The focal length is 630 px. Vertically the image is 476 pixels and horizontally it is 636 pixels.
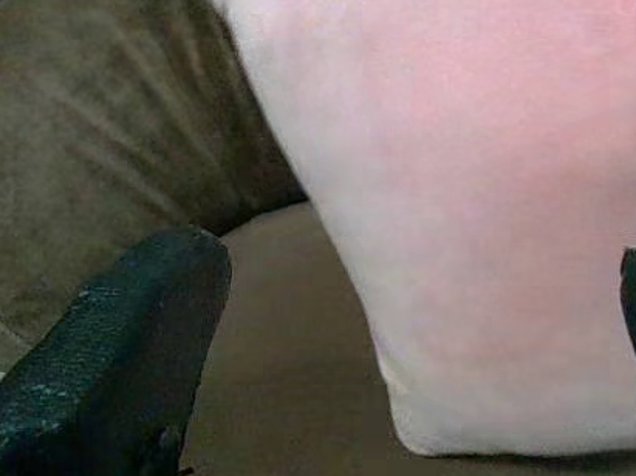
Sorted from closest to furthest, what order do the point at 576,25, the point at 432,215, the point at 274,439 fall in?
the point at 576,25
the point at 432,215
the point at 274,439

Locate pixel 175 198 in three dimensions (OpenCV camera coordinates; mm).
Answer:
(-142, -40, 648)

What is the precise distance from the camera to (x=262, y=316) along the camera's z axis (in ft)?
1.917

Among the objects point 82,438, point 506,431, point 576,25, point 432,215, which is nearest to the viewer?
point 82,438

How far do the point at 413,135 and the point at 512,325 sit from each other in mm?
117

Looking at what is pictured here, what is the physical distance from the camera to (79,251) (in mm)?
585

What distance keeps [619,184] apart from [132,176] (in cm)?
45.7

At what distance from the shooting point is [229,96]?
0.621 meters

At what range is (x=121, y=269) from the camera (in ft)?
0.274

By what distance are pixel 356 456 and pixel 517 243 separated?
0.228 meters

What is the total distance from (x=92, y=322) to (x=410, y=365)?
0.326 m

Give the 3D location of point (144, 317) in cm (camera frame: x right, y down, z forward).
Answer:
(-1.9, 0.9, 7.3)

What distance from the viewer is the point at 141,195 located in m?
0.623

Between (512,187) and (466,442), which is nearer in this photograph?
(512,187)

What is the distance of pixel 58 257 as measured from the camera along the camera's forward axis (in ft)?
1.868

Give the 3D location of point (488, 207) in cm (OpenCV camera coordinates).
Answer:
(8.5, -1.5, 30.8)

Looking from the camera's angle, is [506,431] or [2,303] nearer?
[506,431]

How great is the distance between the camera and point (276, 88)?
342mm

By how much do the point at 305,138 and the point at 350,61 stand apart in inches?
2.06

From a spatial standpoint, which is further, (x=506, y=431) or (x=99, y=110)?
(x=99, y=110)

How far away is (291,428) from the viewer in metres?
0.489

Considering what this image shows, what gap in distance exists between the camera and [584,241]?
0.986 ft
